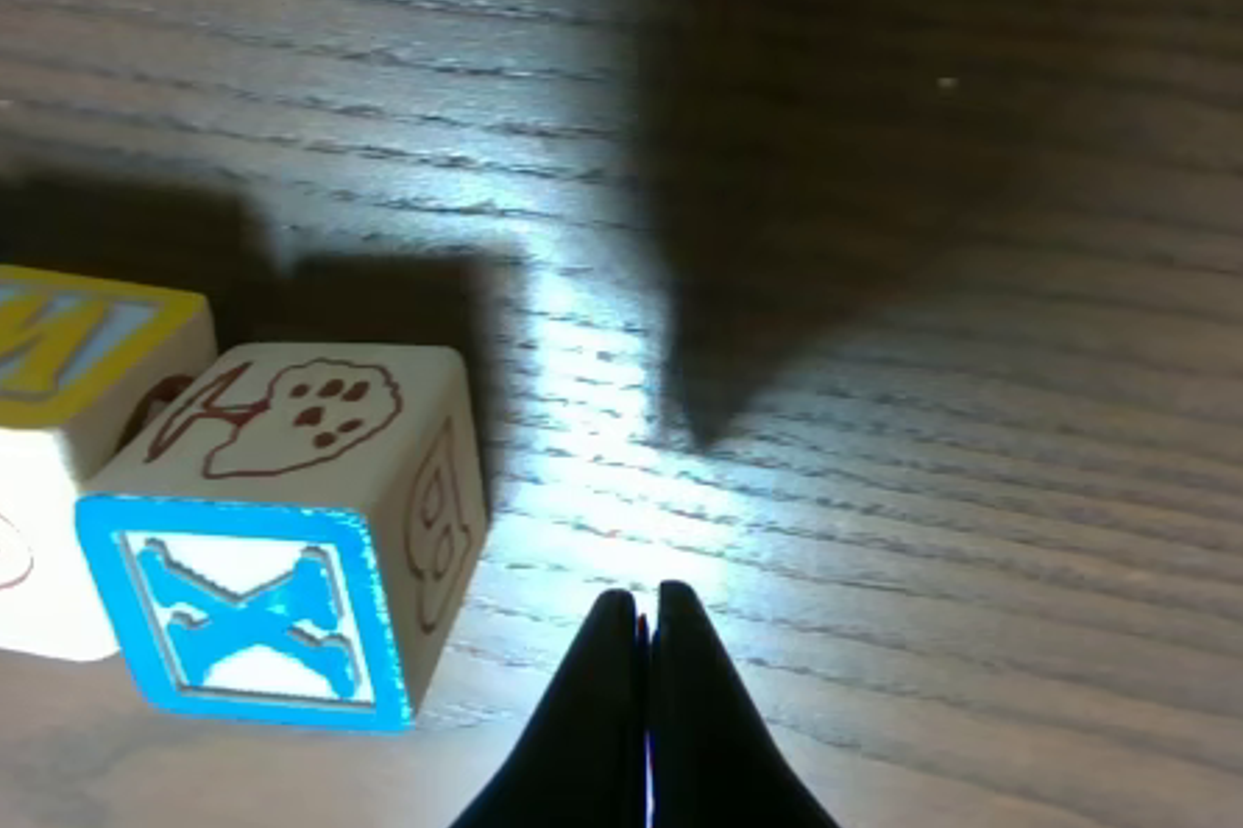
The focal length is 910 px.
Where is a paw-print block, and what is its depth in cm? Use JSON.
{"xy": [282, 519], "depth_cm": 8.3}
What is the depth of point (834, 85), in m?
0.087
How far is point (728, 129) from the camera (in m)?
0.091
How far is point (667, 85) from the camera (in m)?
0.089
